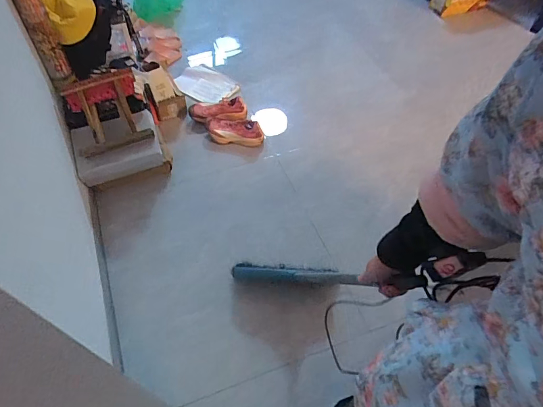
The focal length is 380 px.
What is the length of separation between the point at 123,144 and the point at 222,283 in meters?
0.605

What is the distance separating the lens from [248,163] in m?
1.611

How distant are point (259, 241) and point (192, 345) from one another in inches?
16.55

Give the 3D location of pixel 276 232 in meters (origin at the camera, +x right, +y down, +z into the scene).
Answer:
(0.015, 0.107, 1.456)

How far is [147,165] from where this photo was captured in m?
1.457

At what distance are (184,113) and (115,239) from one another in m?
0.704

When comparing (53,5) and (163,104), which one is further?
(163,104)

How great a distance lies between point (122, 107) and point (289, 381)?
3.614ft

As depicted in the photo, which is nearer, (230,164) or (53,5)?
(53,5)

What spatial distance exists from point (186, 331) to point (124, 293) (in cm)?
24.2

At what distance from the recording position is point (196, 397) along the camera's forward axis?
115.6 cm

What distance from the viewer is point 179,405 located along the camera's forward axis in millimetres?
1137

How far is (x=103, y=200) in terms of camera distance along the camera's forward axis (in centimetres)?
139.7

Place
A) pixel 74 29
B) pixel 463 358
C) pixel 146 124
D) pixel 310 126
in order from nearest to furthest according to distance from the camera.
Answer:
1. pixel 463 358
2. pixel 74 29
3. pixel 146 124
4. pixel 310 126

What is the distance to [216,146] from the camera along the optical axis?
1632 mm

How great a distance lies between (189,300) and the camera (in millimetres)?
1308

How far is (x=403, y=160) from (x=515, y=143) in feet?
5.112

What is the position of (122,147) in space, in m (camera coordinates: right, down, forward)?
(-0.533, -0.200, 1.308)

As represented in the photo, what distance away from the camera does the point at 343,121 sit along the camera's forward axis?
1826 mm

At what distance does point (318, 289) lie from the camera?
54.74 inches

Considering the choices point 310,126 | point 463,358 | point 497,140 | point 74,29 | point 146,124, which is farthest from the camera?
point 310,126

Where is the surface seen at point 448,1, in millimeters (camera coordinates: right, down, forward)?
(893, -1034, 1978)

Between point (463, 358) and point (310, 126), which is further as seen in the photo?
point (310, 126)
